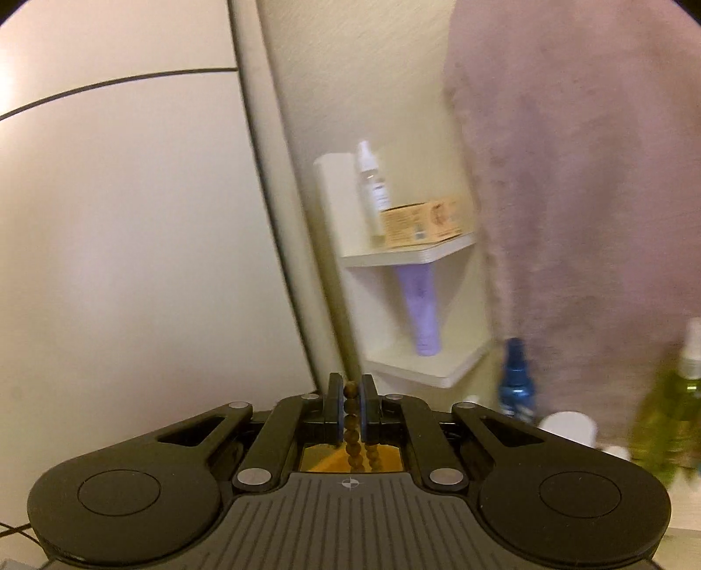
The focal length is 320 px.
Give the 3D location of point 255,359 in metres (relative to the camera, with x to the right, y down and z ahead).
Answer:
(-0.157, 0.100, 0.542)

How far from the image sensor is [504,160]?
26.9 centimetres

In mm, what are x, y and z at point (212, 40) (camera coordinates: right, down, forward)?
(-258, -501, 440)

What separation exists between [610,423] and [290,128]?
2.067ft

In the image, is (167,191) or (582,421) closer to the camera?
(582,421)

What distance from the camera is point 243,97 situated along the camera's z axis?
19.67 inches

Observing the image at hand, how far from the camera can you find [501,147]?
26.4cm

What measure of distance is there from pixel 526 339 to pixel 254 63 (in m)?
0.614

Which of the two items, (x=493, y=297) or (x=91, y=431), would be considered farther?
(x=91, y=431)

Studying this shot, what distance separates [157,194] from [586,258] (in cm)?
55.9

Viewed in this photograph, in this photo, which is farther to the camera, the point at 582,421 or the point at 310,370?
the point at 310,370

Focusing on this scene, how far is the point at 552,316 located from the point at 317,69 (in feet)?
1.584

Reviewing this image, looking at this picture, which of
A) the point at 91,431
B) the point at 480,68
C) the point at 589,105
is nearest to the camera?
the point at 589,105

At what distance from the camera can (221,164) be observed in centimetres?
48.8

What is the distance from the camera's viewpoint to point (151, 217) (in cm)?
42.6

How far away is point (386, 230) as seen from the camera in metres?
0.335

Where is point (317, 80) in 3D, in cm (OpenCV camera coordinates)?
(-4.8, -35.3, 43.7)

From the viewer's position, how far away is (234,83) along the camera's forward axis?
0.482 m

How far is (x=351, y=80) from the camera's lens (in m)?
0.392

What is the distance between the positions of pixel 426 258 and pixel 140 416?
474 mm

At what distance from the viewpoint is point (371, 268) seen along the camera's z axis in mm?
396

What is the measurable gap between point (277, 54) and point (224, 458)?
659mm

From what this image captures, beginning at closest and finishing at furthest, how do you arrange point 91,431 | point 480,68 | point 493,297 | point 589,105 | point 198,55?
point 589,105 → point 480,68 → point 493,297 → point 91,431 → point 198,55
